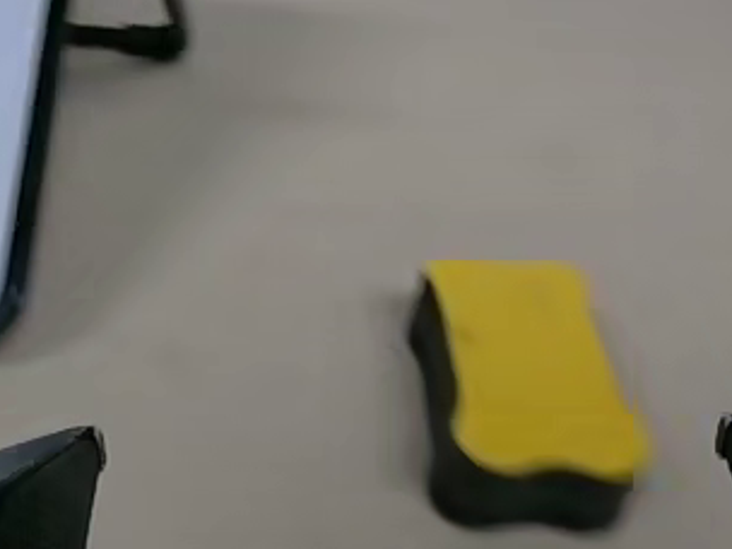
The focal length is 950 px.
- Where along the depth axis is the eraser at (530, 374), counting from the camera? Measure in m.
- 0.189 metres
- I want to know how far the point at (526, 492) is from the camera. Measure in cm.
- 17.1 centimetres
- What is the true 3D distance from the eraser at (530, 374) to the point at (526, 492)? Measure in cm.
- 2.7 centimetres
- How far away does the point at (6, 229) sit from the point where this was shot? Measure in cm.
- 19.6 centimetres
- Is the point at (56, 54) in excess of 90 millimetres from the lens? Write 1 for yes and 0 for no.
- 1
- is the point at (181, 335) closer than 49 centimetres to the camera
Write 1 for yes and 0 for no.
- 1
